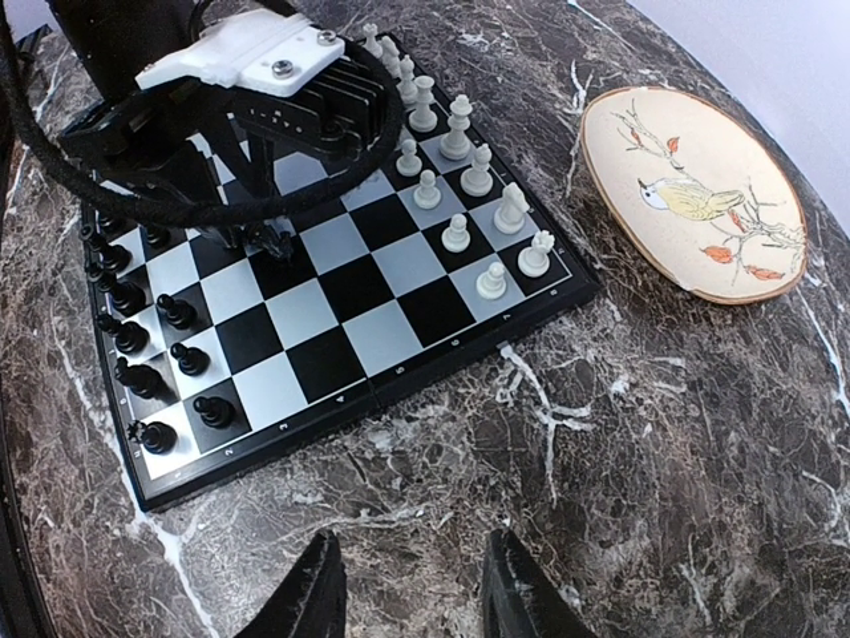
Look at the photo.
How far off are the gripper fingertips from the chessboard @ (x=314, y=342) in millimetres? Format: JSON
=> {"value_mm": 153}
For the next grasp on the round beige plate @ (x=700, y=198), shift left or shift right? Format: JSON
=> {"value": "right"}
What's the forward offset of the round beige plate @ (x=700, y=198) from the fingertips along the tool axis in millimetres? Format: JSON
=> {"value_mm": 233}
